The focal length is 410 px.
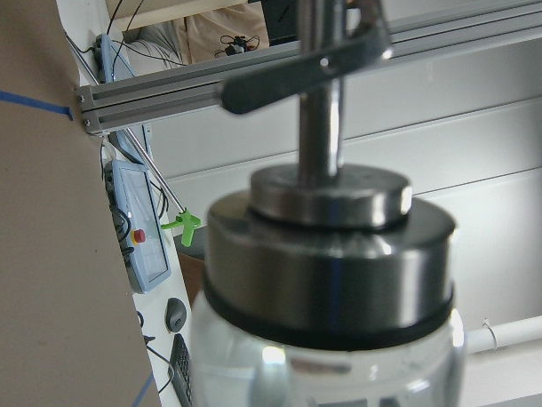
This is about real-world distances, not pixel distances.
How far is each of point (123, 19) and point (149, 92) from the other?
2.439 ft

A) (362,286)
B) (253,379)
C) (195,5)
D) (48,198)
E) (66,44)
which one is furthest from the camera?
(195,5)

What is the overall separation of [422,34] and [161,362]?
34.28 inches

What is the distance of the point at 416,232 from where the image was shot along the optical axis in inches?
8.59

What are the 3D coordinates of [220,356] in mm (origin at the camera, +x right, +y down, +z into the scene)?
(-27, 82, 219)

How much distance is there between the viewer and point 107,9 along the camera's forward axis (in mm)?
1152

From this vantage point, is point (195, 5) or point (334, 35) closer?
point (334, 35)

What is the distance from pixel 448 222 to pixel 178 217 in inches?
38.72

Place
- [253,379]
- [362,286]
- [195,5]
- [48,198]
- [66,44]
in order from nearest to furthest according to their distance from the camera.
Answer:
[362,286]
[253,379]
[48,198]
[66,44]
[195,5]

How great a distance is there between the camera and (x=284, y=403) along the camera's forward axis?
21.0cm

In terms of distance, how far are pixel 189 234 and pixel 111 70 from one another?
0.489m

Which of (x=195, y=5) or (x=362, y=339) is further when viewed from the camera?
(x=195, y=5)

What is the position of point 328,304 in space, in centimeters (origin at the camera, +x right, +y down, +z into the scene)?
(2.5, 4.4, 17.9)

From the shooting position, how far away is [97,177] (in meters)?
0.583

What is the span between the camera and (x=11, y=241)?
371mm

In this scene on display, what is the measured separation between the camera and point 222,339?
216mm

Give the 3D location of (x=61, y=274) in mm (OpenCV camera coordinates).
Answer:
(-226, 76, 442)

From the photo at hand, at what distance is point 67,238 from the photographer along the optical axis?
0.467 m

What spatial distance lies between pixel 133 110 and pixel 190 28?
1.136 m

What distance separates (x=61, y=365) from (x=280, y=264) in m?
0.337

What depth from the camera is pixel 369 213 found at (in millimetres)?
195

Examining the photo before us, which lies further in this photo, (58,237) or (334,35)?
(58,237)

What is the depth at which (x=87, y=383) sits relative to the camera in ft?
1.460
